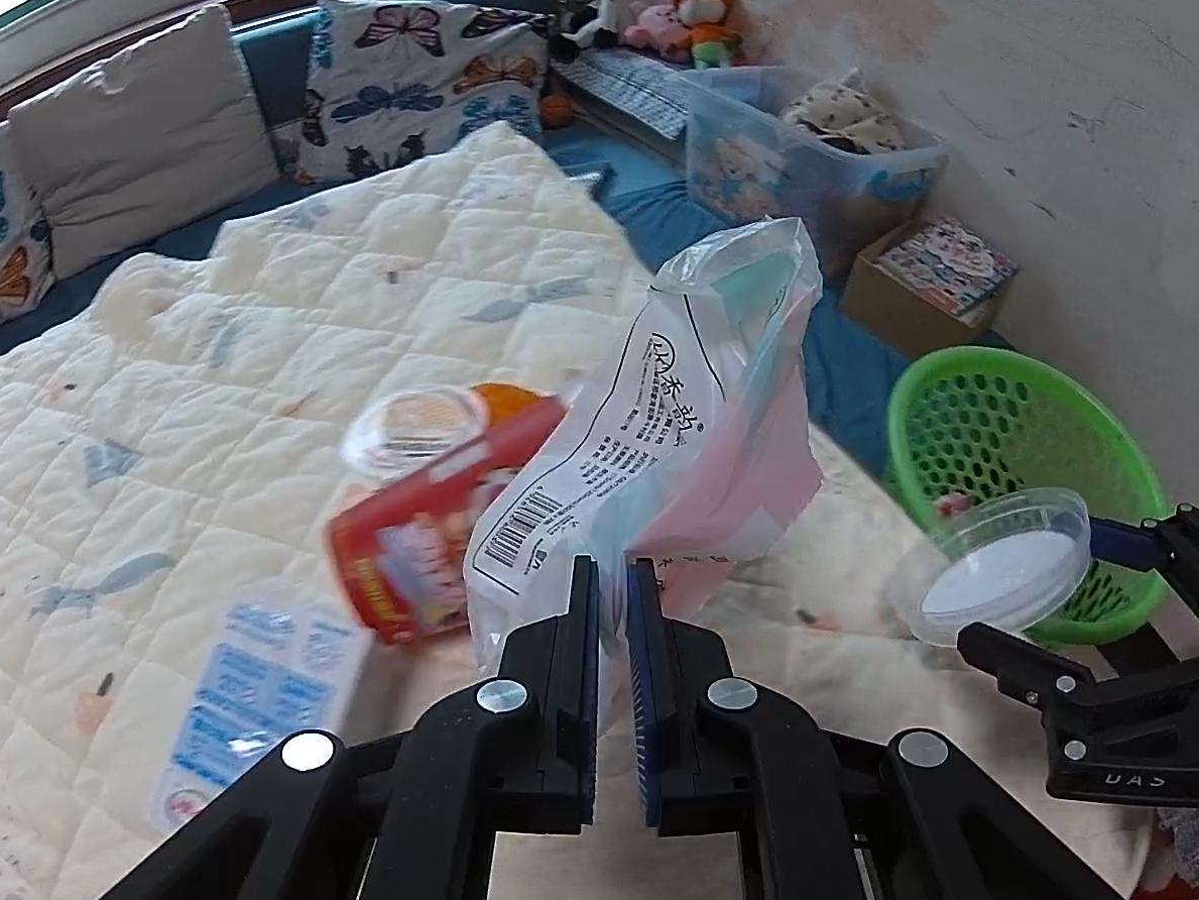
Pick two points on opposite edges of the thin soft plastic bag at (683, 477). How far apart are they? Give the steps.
True size ≈ 5.8 cm
Endpoints: (574, 398), (775, 544)
Size in pixels = √((775 − 574)² + (544 − 398)²) = 248 px
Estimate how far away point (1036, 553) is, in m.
0.20
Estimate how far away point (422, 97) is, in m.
1.24
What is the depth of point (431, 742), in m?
0.07
